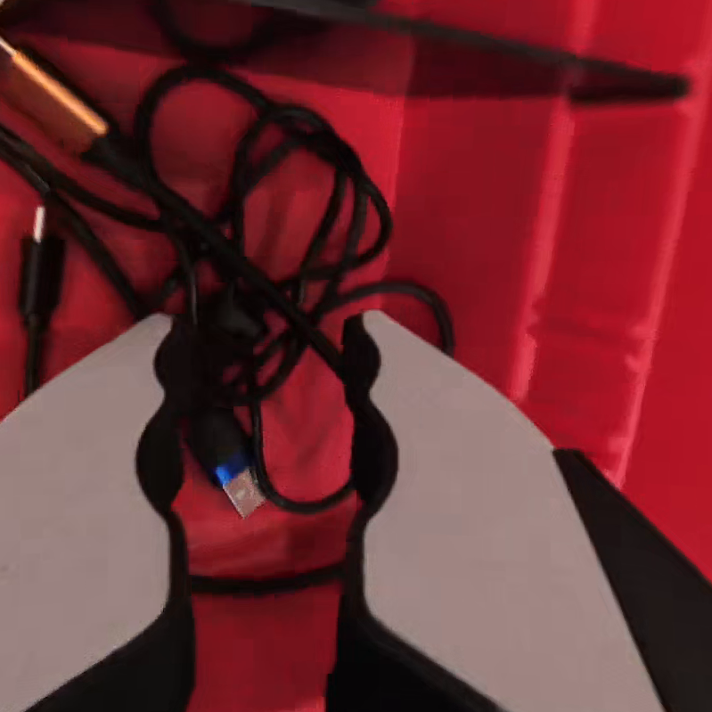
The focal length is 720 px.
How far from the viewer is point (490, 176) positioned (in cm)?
16.8

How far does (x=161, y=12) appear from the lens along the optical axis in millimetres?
98

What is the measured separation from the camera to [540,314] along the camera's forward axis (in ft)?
0.533

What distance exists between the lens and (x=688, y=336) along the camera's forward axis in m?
0.140

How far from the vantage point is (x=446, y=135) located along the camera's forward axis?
178 mm

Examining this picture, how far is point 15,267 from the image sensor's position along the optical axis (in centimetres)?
14.5

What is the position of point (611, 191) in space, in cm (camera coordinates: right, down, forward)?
(4.8, -3.1, 14.8)

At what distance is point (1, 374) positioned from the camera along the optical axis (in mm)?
148

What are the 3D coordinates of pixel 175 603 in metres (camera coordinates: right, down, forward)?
(-0.019, 0.025, 0.070)

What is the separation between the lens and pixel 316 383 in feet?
0.642

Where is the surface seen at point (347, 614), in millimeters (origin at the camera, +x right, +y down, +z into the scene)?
(-1, 26, 72)

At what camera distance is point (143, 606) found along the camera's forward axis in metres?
0.069
